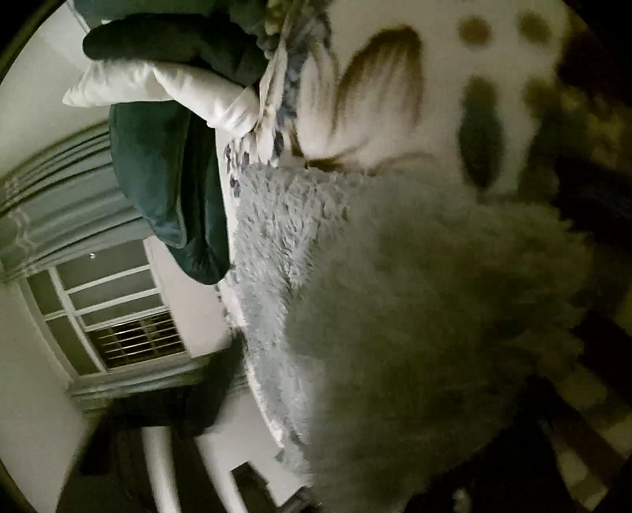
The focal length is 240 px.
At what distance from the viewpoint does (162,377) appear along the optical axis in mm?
1713

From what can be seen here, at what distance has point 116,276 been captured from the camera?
5.081ft

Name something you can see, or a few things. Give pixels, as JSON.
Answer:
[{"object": "white pillow", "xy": [166, 86]}, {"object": "window", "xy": [119, 315]}]

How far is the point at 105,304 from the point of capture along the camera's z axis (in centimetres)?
156.8

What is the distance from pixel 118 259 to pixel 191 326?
0.892m

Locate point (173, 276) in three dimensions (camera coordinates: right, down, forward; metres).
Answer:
(-1.089, 0.099, 1.701)

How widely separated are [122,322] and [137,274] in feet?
1.742

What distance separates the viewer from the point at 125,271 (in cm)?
157.3

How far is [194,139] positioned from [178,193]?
123 millimetres

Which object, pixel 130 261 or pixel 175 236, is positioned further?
pixel 130 261

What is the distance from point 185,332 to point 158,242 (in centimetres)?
91.4

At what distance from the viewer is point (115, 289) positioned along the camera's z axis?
1.588 meters

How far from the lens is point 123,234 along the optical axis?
1.310m

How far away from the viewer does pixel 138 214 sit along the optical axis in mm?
1306

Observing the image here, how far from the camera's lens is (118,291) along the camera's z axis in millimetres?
1608

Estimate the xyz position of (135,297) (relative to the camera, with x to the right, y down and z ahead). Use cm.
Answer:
(-151.1, 28.6, 167.8)
